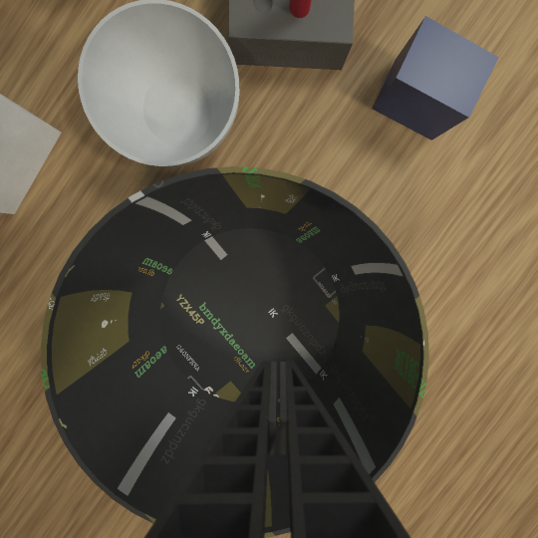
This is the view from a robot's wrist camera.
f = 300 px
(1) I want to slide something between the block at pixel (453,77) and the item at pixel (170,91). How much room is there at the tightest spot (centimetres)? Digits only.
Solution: 10.6
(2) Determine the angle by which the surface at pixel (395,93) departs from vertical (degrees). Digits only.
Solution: 0
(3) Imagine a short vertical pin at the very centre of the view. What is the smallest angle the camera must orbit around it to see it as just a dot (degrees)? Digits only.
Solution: 5
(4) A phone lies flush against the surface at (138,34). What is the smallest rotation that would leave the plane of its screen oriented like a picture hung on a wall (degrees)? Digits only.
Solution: 27
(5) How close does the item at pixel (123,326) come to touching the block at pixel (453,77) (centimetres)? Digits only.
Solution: 10.3
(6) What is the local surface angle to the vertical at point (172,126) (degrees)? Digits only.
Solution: 90
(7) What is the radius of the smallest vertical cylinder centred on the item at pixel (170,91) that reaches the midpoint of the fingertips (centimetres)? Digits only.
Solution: 17.0
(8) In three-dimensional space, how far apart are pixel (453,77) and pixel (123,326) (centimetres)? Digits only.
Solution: 29.0
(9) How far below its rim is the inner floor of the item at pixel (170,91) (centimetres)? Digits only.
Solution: 3.9
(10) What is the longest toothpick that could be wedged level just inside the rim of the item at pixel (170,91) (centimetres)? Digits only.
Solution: 10.0
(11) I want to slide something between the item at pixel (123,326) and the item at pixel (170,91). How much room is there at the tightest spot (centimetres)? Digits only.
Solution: 2.8
